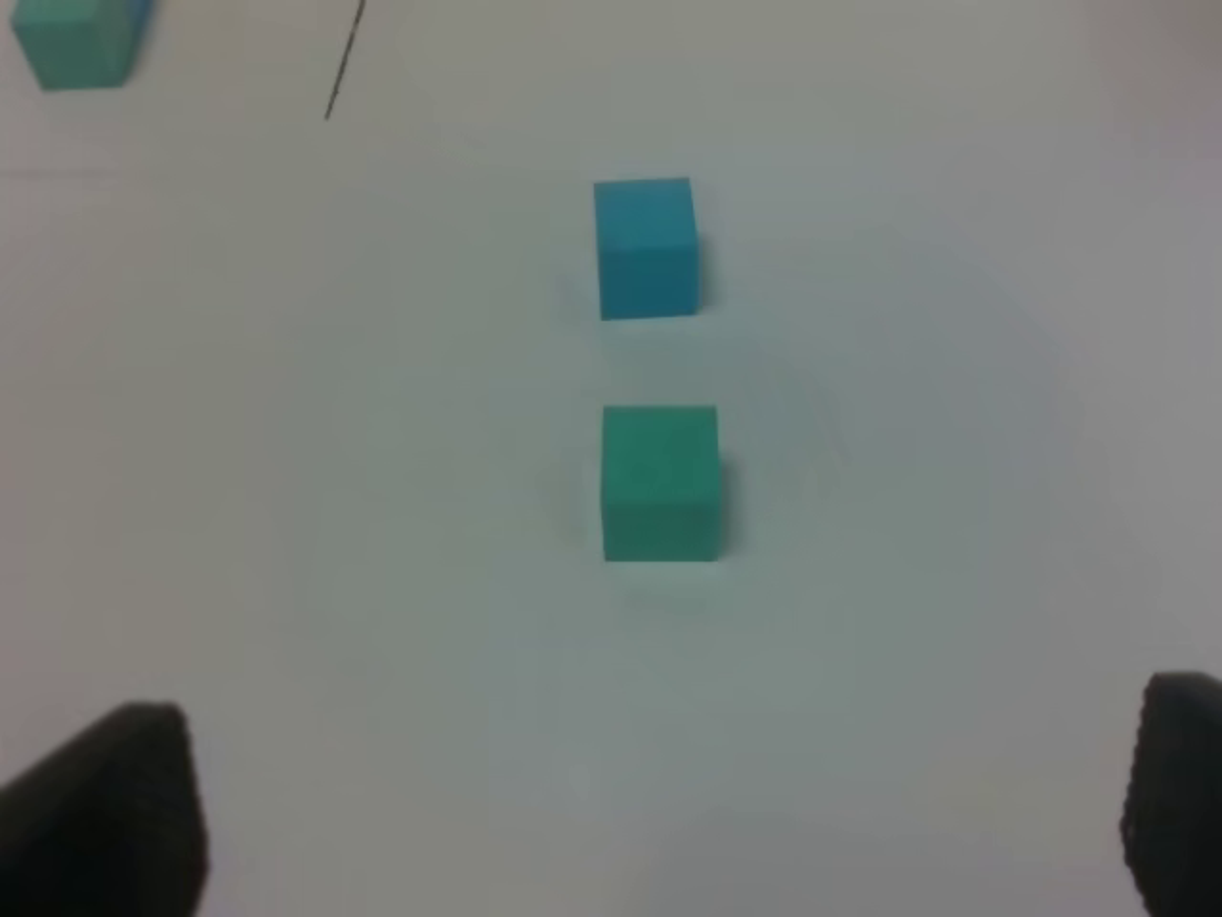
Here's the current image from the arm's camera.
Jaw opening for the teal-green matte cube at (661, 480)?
Looks like 4.0 centimetres.

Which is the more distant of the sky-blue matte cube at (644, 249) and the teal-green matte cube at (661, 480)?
It would be the sky-blue matte cube.

